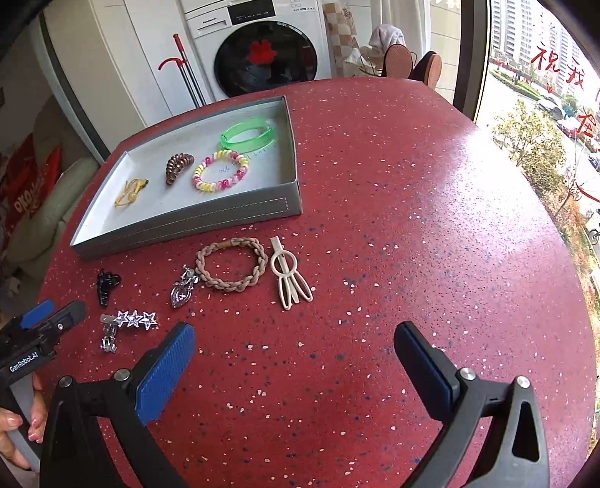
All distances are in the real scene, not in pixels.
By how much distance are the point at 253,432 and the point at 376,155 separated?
275 mm

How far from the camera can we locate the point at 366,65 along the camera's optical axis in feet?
2.347

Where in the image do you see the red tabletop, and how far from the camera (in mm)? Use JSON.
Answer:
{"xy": [415, 209], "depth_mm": 190}

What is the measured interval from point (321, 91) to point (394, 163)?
257 mm

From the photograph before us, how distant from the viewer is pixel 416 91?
13.90 inches

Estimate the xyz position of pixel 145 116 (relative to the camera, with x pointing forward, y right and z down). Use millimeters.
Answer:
(775, -681, -585)

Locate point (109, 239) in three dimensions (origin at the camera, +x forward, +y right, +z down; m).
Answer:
(0.192, -0.203, -0.008)

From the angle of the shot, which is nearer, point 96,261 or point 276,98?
point 96,261

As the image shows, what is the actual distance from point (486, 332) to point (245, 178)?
25.8 cm

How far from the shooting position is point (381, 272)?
162 millimetres

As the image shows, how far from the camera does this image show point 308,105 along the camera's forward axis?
0.339 meters

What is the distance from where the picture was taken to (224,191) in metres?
0.230

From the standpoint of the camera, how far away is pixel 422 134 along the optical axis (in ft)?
0.849

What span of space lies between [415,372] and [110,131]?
1.267 meters

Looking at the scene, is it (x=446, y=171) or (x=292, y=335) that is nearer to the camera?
(x=292, y=335)

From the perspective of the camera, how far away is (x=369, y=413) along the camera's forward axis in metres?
0.110

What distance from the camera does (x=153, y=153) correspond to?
327 millimetres
